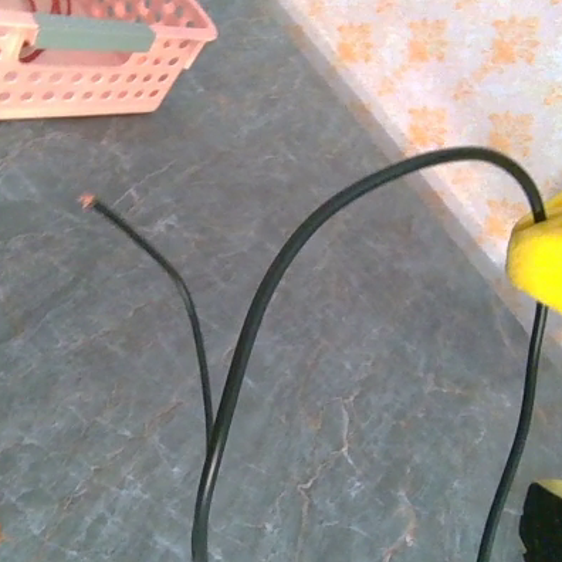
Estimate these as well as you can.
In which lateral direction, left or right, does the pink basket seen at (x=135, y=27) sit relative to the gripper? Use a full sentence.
To reach the pink basket, the hand has to go left.
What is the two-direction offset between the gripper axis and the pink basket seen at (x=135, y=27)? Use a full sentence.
Aligning the claw with the pink basket seen at (x=135, y=27) in the gripper's frame takes 2.8 inches left and 3.0 inches up.
